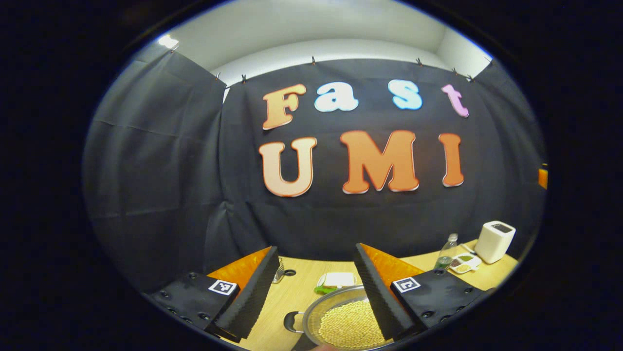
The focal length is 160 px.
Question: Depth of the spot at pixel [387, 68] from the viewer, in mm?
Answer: 642 millimetres.

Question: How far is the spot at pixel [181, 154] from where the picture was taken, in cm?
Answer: 61.5 centimetres.

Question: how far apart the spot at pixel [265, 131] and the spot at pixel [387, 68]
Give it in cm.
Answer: Around 89.7 centimetres.

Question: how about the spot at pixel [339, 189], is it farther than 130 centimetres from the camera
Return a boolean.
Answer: false

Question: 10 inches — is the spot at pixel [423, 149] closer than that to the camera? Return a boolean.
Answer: false

